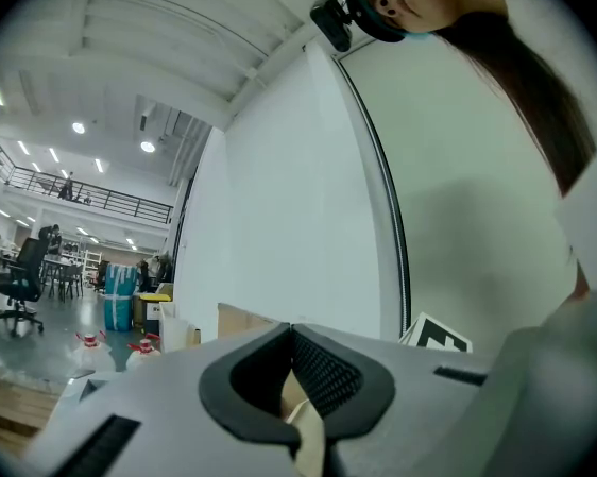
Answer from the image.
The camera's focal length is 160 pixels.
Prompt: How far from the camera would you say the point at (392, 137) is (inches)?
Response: I'd estimate 20.9 inches.

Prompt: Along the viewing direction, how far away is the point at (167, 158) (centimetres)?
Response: 462.6 centimetres.

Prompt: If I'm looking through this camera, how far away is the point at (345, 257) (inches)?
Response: Depth: 12.4 inches.

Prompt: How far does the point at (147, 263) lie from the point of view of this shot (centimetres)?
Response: That's 356.4 centimetres.

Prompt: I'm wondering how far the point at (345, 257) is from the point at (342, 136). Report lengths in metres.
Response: Just about 0.324 metres.

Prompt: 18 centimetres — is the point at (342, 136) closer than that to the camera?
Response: no

